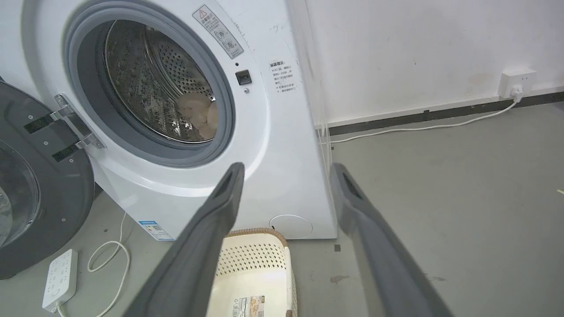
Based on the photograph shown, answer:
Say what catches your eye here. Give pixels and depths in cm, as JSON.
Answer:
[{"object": "white power strip", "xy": [59, 279], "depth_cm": 70.3}]

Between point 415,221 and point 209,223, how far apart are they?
2.158 ft

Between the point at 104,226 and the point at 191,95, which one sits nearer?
the point at 191,95

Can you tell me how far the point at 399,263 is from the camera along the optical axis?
0.063 meters

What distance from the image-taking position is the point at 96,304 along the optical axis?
638 millimetres

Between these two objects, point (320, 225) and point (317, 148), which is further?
point (320, 225)

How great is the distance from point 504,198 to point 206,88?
0.918 metres

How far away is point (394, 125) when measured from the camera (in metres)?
0.906

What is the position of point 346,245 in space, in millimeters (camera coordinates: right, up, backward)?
(180, -244, -581)

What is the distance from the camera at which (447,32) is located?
68.4 cm

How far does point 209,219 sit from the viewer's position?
0.078 metres

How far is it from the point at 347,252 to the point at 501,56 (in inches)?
33.49

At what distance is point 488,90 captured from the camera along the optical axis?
77.1cm

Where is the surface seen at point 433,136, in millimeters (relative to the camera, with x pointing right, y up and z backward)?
(585, 73, -806)

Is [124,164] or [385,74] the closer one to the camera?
[124,164]

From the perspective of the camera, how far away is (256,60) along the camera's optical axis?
1.037 ft

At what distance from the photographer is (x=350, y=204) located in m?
0.085

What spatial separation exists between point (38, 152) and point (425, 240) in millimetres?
900
